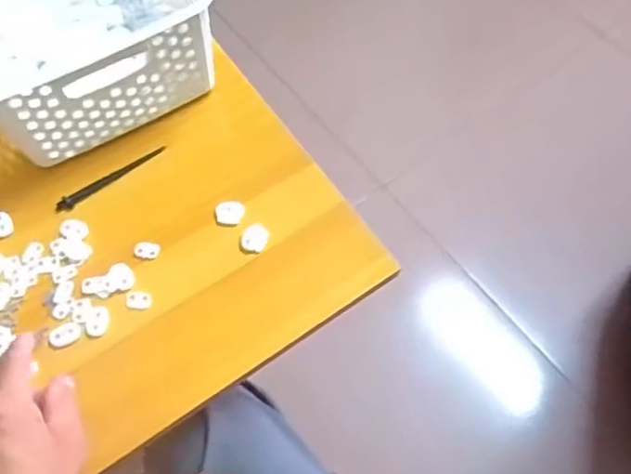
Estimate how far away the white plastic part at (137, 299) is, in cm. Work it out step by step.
Opposite edges: (125, 300), (152, 300)
Physical size: about 2.1 cm
Size in pixels = 152 - 125 = 27 px
Focal length: about 600 px
Distance = focal length * physical size / size in pixels = 600 * 2.1 / 27 = 46.7 cm
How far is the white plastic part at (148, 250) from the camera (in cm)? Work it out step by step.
Opposite edges: (133, 250), (160, 250)
Physical size: about 2.2 cm
Size in pixels = 160 - 133 = 27 px
Distance = focal length * physical size / size in pixels = 600 * 2.2 / 27 = 48.9 cm
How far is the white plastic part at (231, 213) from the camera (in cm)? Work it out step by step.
Opposite edges: (213, 213), (245, 213)
Physical size: about 2.6 cm
Size in pixels = 245 - 213 = 32 px
Distance = focal length * physical size / size in pixels = 600 * 2.6 / 32 = 48.8 cm
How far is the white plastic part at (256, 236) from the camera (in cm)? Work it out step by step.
Opposite edges: (255, 223), (255, 253)
Physical size: about 2.5 cm
Size in pixels = 253 - 223 = 30 px
Distance = focal length * physical size / size in pixels = 600 * 2.5 / 30 = 50.0 cm
